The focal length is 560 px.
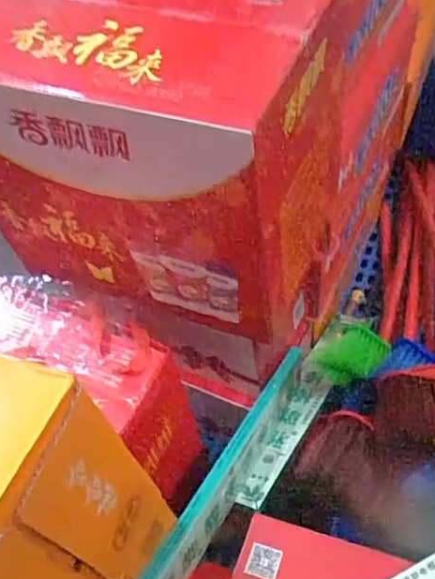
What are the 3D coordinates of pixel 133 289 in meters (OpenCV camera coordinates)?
(-0.097, 0.004, 0.676)

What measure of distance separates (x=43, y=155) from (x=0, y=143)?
0.138ft

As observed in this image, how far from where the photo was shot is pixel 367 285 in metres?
1.22

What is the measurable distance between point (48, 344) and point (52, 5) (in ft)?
1.07

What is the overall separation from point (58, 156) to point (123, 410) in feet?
0.88

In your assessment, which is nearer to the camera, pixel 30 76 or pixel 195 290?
pixel 30 76

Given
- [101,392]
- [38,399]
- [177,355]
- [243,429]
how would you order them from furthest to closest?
[177,355] > [243,429] > [101,392] > [38,399]

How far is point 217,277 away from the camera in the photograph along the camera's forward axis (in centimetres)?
60.2

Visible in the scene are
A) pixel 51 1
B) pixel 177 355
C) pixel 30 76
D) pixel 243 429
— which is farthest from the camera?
pixel 177 355

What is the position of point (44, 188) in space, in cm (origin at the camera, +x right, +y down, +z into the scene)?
(-16.9, -9.4, 59.6)

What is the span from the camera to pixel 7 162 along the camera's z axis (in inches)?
23.02

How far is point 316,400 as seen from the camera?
2.848 feet

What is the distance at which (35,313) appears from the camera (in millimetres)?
689

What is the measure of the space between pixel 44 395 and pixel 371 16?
0.77 metres

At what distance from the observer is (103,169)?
0.54 m

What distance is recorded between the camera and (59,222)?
62.9 cm

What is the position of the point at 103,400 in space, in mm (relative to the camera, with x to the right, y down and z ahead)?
(-128, 127, 625)

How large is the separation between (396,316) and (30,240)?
0.83 metres

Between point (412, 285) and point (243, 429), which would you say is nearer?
point (243, 429)

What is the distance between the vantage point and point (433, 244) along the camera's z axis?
1203 millimetres

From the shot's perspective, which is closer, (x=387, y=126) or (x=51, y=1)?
(x=51, y=1)

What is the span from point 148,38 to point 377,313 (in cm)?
84.1

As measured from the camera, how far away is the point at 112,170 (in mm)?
537
